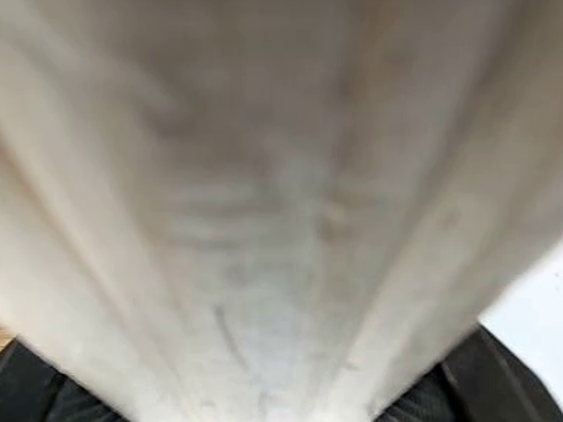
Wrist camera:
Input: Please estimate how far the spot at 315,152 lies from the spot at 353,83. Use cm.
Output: 0.7 cm.
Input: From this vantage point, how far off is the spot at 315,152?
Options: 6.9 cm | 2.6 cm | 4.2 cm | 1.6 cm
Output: 4.2 cm
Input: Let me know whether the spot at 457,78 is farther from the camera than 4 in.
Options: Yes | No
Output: No
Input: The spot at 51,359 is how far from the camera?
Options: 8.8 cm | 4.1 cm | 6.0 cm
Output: 6.0 cm
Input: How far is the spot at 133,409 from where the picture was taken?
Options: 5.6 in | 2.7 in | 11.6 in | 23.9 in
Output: 2.7 in
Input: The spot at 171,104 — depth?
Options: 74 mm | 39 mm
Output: 39 mm
